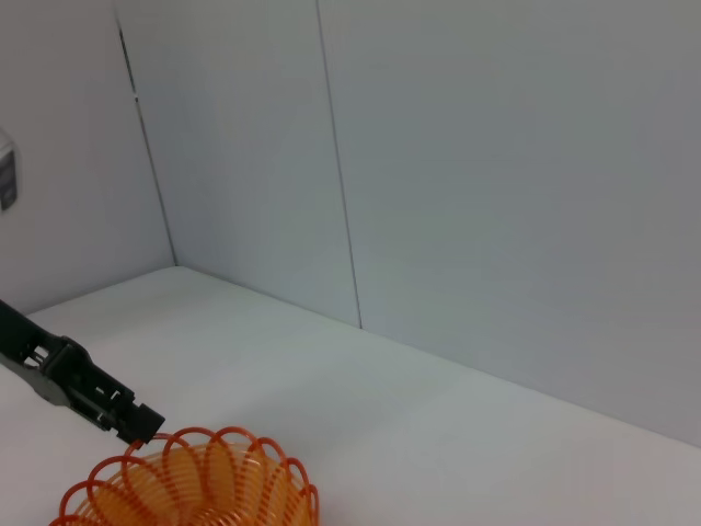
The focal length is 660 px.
- the basket seen at [192, 488] observed depth: 41.6 centimetres.
- the point at [417, 23] camera distance: 46.3 centimetres.
- depth to the point at [273, 237]: 71.1 centimetres.
- shallower of the point at [161, 160] and the point at [207, 491]: The point at [207, 491].
- dist the point at [273, 237] to the basket seen at [192, 488]: 34.0 centimetres.
- sensor-to-point at [490, 103] distance: 44.1 centimetres.
- the point at [284, 414] depth estimate: 52.3 centimetres.
- depth of the point at [14, 34]: 74.1 centimetres.
